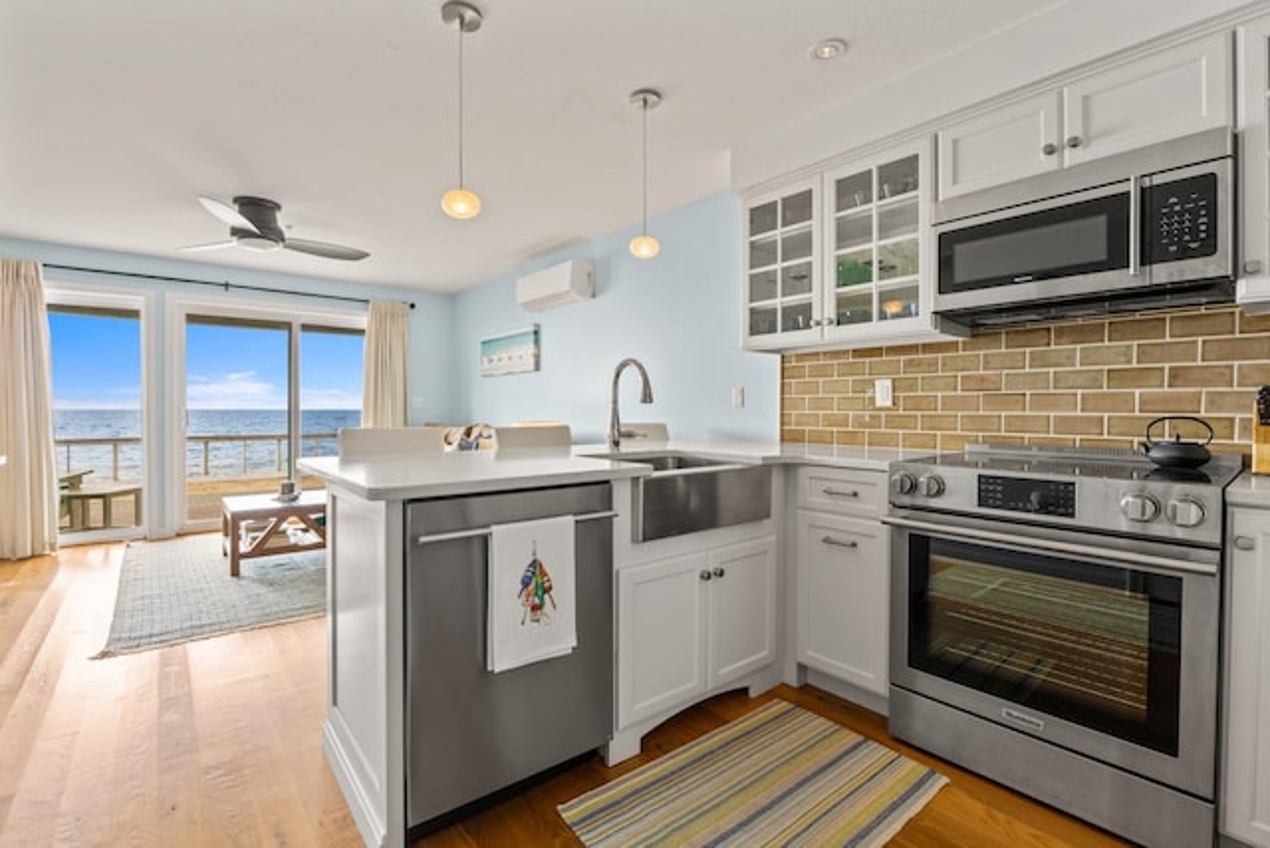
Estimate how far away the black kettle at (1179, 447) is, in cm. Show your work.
Endpoints: (1142, 441), (1213, 441)
Physical size ~ 19.8 cm
Apparent size = 1213 - 1142 = 71 px
Focal length ~ 600 px
Depth = focal length * physical size / apparent size = 600 * 19.8 / 71 = 167.3 cm
